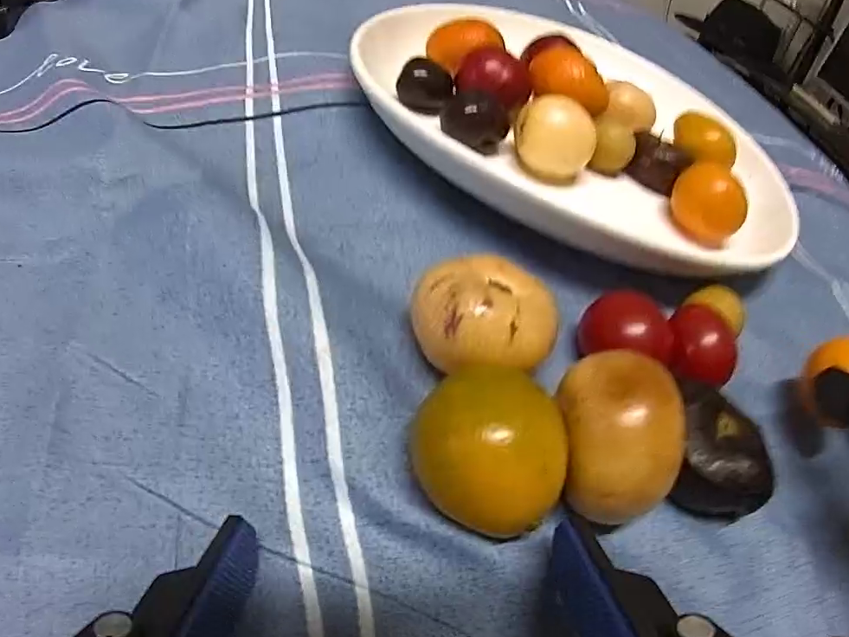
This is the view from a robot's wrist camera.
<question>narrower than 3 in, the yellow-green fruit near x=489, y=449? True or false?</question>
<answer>True</answer>
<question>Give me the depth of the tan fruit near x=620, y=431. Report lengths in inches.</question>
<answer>4.6 in</answer>
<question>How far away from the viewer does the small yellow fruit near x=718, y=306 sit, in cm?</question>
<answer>17.6 cm</answer>
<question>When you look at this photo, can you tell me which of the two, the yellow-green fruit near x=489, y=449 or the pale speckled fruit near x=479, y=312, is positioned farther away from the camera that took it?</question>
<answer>The pale speckled fruit</answer>
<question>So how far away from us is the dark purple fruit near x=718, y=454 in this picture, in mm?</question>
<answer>135 mm</answer>
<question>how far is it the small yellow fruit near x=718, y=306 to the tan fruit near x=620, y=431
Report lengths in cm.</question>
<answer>10.0 cm</answer>
